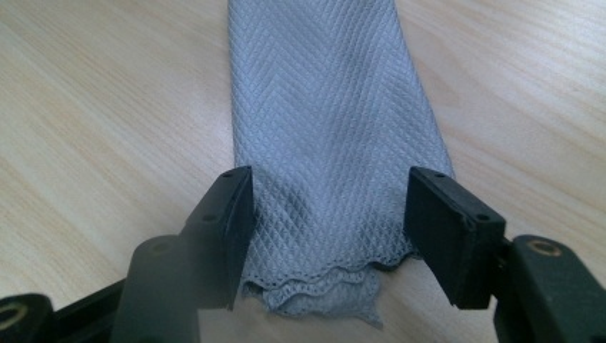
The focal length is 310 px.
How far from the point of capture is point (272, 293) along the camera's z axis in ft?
0.288

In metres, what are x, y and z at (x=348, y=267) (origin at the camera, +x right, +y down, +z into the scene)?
(0.013, 0.028, 0.089)

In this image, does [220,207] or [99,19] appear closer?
[220,207]

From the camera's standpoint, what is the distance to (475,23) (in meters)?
0.149

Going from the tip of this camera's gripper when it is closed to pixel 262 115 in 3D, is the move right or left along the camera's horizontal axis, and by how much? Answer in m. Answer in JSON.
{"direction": "left", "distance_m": 0.023}

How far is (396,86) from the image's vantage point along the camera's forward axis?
4.55 inches

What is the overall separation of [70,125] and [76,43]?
1.73 inches

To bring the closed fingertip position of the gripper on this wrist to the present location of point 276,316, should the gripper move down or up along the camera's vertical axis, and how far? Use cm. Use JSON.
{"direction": "down", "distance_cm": 3.7}

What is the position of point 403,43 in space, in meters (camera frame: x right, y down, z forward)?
(0.041, -0.052, 0.127)

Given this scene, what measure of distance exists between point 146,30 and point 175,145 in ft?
0.211

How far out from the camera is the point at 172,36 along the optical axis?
145 mm

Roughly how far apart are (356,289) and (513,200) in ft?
0.243

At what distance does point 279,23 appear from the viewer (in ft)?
0.428

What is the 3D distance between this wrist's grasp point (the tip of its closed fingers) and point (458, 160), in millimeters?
54

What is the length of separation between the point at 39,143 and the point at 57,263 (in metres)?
0.051

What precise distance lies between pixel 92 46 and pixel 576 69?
22.1 centimetres

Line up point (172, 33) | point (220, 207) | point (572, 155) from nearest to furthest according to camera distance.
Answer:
point (220, 207) → point (572, 155) → point (172, 33)

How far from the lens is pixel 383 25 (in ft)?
0.425

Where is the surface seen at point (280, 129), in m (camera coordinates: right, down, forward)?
(-0.007, -0.014, 0.106)

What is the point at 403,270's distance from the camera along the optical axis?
0.335ft

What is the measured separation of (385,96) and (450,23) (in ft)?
0.231

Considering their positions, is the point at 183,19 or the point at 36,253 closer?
the point at 36,253

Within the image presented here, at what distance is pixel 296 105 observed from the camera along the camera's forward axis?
0.111m

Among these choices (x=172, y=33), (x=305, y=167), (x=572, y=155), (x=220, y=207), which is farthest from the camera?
(x=172, y=33)

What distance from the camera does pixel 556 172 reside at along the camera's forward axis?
0.398ft

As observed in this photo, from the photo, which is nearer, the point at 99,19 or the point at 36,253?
the point at 36,253

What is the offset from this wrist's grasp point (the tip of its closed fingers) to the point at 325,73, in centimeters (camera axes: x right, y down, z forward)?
(0.0, -4.4, 0.5)
